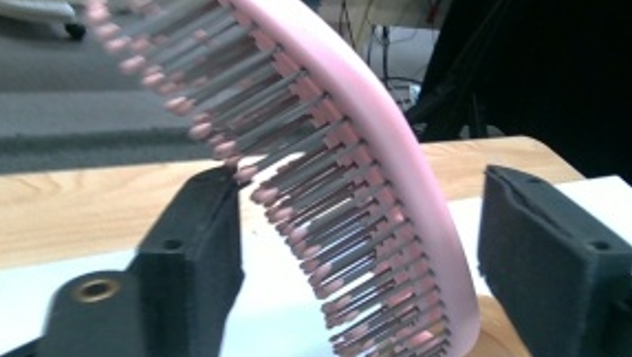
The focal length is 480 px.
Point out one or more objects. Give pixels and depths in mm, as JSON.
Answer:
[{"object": "brush", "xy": [329, 164], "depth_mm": 88}]

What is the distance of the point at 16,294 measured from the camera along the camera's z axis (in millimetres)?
228

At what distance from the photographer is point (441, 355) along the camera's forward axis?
0.105 m

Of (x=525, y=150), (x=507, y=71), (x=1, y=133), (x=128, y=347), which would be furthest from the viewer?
(x=507, y=71)

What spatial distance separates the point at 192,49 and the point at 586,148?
1441 mm

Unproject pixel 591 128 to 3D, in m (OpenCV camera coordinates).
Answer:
(0.744, -0.134, 1.293)

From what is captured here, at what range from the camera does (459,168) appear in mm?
461

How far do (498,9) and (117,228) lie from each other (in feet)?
4.067

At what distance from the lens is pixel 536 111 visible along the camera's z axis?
55.14 inches

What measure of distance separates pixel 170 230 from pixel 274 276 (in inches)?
8.09

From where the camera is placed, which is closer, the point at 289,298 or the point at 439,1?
the point at 289,298

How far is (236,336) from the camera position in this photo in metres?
0.242

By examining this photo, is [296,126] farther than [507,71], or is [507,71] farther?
[507,71]

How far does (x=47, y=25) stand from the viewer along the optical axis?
1.665m

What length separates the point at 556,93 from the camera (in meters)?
1.370

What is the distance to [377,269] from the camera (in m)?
0.096

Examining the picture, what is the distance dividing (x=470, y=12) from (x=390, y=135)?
139.6cm

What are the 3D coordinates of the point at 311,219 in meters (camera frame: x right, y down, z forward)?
(-0.001, 0.008, 0.094)
